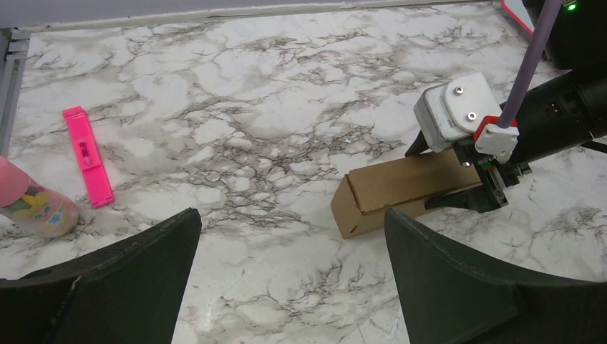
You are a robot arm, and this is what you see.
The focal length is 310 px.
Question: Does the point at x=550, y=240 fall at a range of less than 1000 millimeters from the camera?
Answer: Yes

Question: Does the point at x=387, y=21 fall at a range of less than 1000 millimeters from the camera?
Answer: Yes

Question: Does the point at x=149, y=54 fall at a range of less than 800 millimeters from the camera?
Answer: Yes

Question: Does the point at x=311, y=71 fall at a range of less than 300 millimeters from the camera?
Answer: No

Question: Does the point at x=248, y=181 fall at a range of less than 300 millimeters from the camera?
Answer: No

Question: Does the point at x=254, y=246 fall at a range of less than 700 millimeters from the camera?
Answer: Yes

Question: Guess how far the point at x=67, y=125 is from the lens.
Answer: Maybe 422 millimeters.

